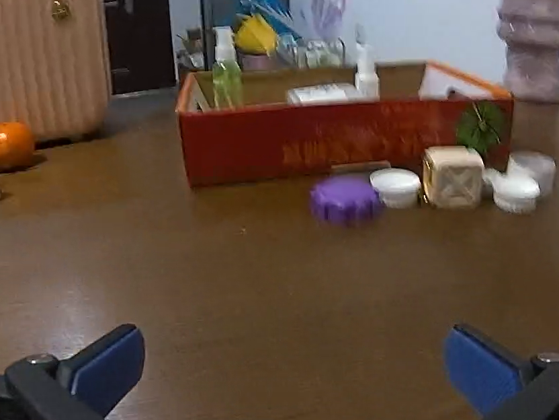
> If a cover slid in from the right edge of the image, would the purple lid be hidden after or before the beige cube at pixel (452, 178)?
after
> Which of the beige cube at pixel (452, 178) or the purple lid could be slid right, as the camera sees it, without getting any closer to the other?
the beige cube
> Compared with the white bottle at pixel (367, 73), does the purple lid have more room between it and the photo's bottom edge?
no
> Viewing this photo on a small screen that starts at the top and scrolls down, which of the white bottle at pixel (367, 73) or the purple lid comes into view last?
the purple lid
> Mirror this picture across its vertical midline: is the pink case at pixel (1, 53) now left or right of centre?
right
